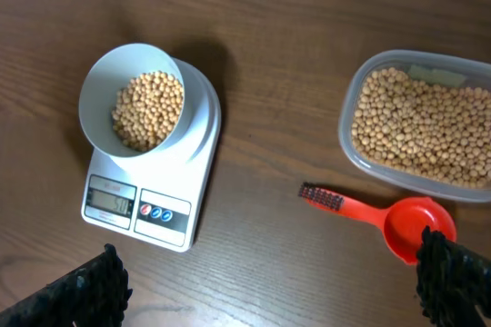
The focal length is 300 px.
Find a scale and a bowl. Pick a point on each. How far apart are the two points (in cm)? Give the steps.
Scale: at (143, 193), depth ≈ 35.4 cm
Bowl: at (454, 72), depth ≈ 26.3 cm
Offset across the image ≈ 33.7 cm
Depth offset = 35.4 - 26.3 = 9.1 cm
Distance = √(offset across the image² + depth offset²) = √(33.7² + 9.1²) = 34.9 cm
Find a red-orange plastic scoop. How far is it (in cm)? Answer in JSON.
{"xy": [402, 221], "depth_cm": 31.1}
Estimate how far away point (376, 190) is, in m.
0.326
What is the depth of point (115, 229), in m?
0.363
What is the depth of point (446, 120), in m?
0.277
